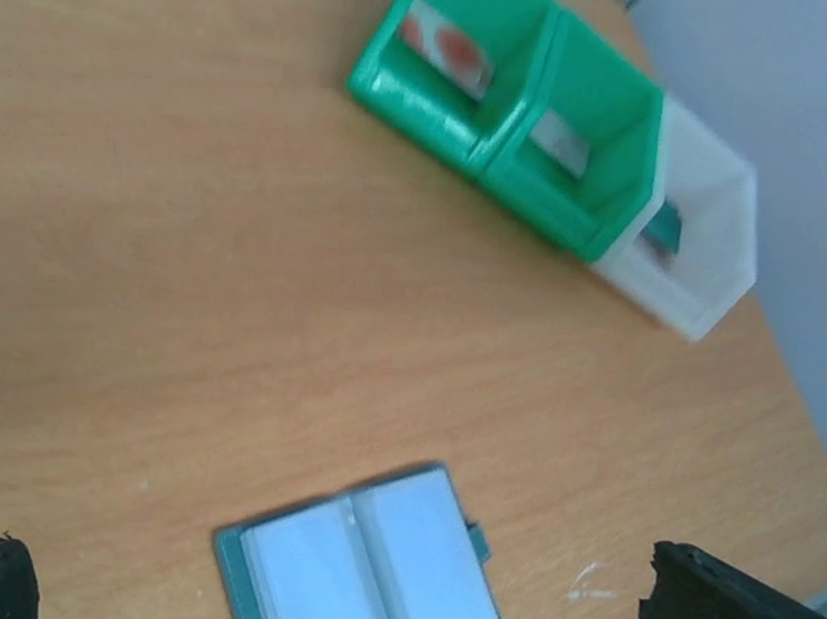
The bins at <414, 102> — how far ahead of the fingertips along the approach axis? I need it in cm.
42.6 cm
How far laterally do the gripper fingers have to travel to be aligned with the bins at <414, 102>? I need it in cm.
5.0 cm to the right
